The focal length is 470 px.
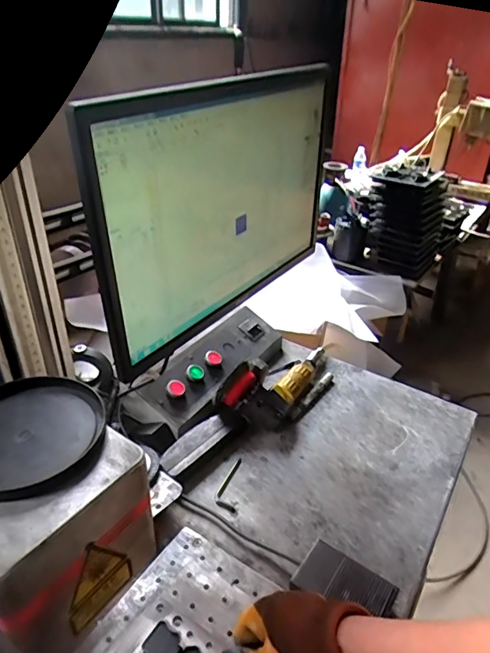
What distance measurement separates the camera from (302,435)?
74.6 cm

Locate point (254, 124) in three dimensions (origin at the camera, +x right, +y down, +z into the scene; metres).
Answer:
(0.011, -0.248, 0.577)

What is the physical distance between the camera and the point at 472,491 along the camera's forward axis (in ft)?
5.054

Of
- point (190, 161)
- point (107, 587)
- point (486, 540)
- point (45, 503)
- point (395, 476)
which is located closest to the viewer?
point (45, 503)

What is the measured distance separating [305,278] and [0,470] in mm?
1729

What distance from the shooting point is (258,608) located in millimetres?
443

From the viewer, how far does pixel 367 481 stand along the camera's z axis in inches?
26.67

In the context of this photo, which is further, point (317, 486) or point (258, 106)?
point (317, 486)

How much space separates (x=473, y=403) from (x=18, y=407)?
6.836ft

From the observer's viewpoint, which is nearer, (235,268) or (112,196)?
(112,196)

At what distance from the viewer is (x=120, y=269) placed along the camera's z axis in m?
0.465

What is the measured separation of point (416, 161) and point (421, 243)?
85.6 cm

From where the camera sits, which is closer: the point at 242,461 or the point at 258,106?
the point at 258,106

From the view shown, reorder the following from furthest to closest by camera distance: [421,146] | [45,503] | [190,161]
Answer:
1. [421,146]
2. [190,161]
3. [45,503]

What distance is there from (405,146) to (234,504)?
230.1cm

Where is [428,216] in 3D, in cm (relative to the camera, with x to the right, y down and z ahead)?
(68.8, -41.1, 176.7)

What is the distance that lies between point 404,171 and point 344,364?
3.296 ft

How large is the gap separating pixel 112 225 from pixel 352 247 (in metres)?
1.488

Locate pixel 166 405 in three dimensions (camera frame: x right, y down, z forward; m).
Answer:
(-0.120, 0.122, 0.724)

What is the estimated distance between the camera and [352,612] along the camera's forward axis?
416 mm

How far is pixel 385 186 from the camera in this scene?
65.40 inches

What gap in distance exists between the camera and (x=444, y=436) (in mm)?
762

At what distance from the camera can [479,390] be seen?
214.2cm
